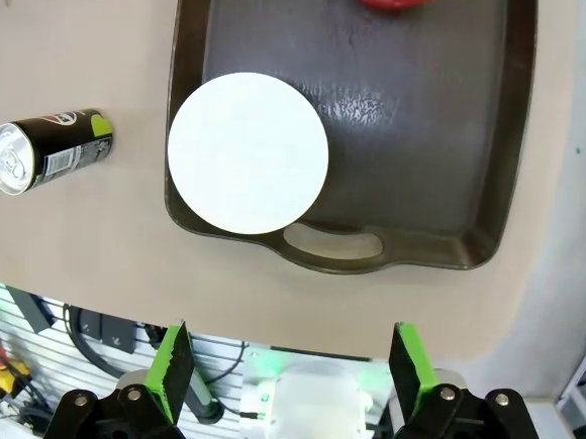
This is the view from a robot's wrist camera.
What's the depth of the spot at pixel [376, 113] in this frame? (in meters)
~0.283 m

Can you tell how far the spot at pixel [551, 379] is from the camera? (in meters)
~1.539 m

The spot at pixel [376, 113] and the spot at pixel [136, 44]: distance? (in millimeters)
~216 mm

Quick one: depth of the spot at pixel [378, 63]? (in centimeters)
~27.0 cm

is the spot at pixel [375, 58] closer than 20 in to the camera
yes

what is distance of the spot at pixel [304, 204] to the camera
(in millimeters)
~250 mm

